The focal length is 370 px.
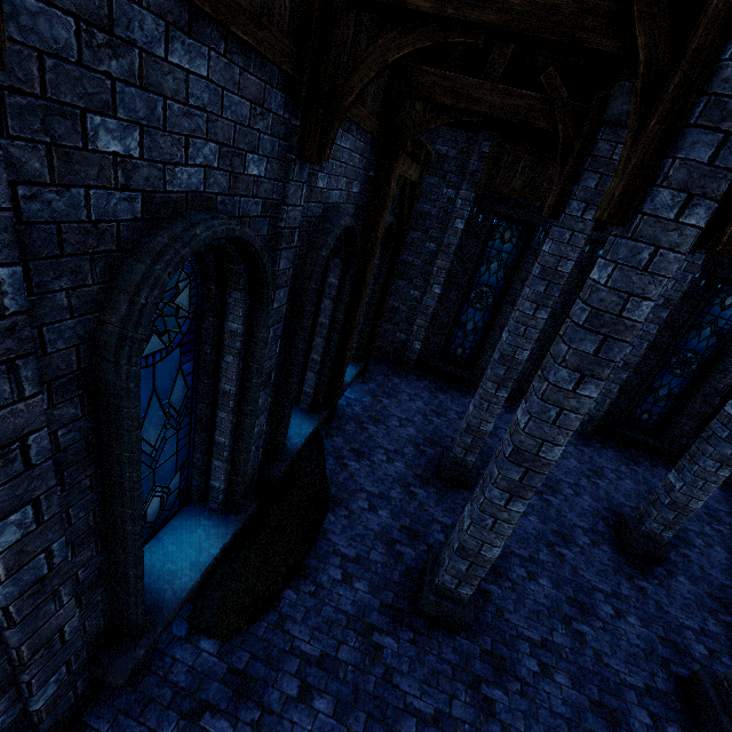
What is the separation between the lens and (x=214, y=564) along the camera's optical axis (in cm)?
476

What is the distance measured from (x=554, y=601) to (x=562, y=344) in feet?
16.3

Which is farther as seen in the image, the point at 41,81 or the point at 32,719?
the point at 32,719

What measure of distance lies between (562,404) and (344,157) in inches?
167

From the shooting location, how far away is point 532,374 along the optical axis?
11.6 m

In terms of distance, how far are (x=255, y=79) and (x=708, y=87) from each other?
11.0ft

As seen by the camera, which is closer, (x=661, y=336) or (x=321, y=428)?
(x=321, y=428)

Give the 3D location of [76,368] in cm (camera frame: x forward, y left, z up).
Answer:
(229, 181, -2)

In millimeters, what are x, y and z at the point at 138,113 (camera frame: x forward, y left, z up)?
(2100, 1302, 1447)

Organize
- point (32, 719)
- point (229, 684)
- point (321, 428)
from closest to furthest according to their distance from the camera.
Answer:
1. point (32, 719)
2. point (229, 684)
3. point (321, 428)

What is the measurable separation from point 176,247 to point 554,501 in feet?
29.7

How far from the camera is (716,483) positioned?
21.5 feet

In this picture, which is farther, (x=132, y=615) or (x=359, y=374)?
(x=359, y=374)

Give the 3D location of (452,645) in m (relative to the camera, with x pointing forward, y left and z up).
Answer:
(5.09, -1.20, -3.89)

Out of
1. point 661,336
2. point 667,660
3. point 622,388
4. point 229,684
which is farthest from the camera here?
point 622,388

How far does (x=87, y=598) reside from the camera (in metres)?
3.18

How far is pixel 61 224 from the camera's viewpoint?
1914 millimetres

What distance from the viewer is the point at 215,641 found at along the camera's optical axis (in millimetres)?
4434

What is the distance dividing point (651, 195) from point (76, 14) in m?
3.83

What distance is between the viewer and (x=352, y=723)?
4.09 m

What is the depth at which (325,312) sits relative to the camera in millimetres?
6883

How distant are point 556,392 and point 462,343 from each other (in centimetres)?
871

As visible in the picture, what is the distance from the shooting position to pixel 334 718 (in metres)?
4.09
